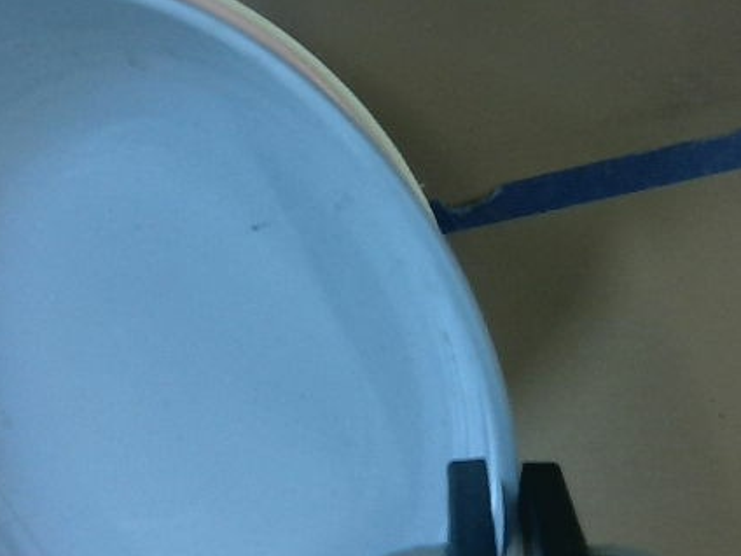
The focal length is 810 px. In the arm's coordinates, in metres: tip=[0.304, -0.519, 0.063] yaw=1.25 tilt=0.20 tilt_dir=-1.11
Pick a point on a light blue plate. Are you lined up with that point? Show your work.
Light blue plate: at (187, 368)
Spot straight below the gripper: (502, 513)
Error right in the picture ~ -0.085 m
Error up in the picture ~ 0.008 m
Picture right, in the arm's axes = (cos(yaw), sin(yaw)) = (cos(1.25), sin(1.25)) = (0.315, 0.949)
Picture up, in the arm's axes = (-sin(yaw), cos(yaw)) = (-0.949, 0.315)
Move = error right * picture right + error up * picture up = -0.085 * (0.315, 0.949) + 0.008 * (-0.949, 0.315) = (-0.034, -0.078) m
New position = tip + move = (0.304, -0.519) + (-0.034, -0.078) = (0.270, -0.597) m
Length of the move = sqrt((-0.034)**2 + (-0.078)**2) = 0.085 m
Lined up (within 0.02 m)? 0.085 >= 0.02, so no
